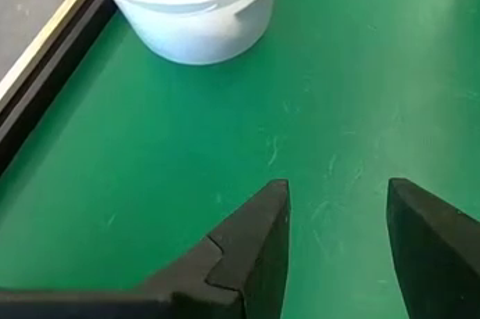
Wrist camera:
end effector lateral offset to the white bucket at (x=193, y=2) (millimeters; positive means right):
-73
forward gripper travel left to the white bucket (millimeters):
167
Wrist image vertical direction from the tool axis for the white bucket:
up
